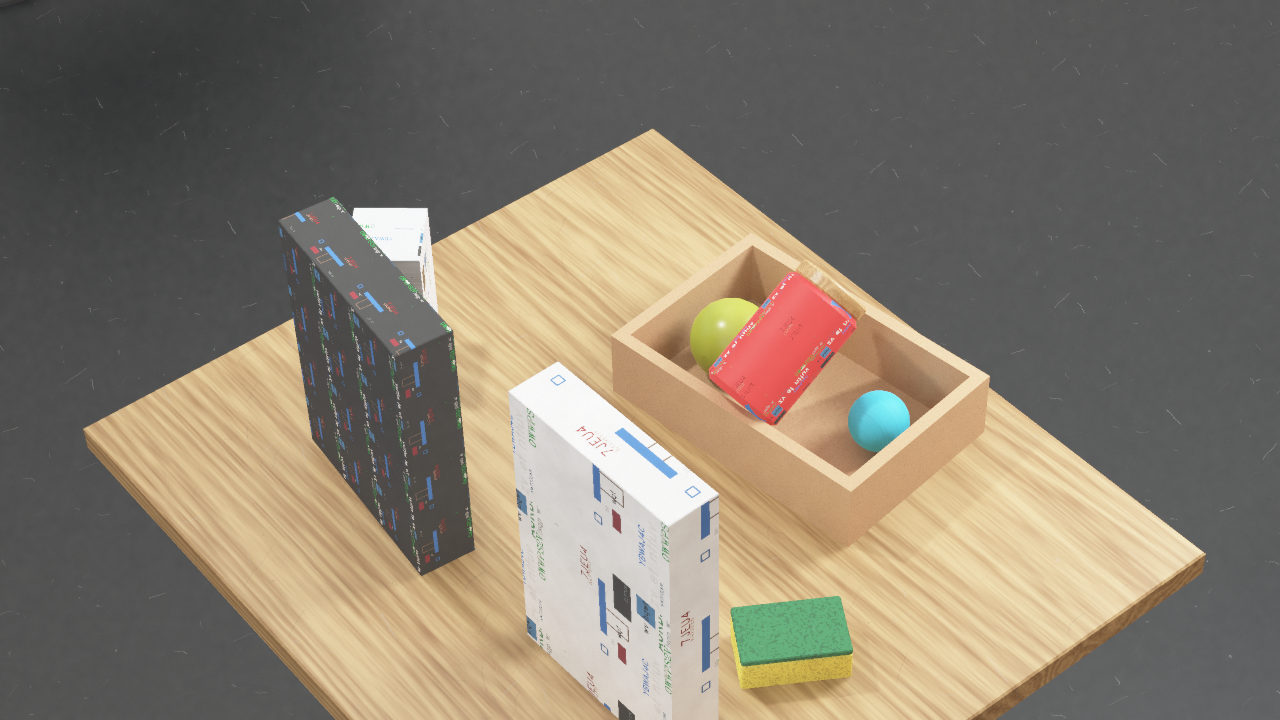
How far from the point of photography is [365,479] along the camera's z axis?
2.372 m

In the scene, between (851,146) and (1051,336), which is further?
(851,146)

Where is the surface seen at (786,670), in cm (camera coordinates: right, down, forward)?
(12.7, 26.9, 223.1)

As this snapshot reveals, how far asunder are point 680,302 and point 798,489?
0.243m

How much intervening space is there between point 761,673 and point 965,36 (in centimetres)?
196.9

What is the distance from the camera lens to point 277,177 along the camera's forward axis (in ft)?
12.427

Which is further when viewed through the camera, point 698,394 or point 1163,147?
point 1163,147

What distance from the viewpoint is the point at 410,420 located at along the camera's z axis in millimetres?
2208

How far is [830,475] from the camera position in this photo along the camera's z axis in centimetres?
232.2

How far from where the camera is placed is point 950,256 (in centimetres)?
363.3

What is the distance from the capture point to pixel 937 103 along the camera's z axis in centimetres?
387.9

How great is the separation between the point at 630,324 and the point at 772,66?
5.103ft

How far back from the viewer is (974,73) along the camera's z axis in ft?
12.892

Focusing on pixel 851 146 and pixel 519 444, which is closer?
pixel 519 444

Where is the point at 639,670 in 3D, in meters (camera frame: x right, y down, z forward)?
(0.000, 0.258, 2.140)

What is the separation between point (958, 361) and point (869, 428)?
0.354 ft

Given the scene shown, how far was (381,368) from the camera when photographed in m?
2.193
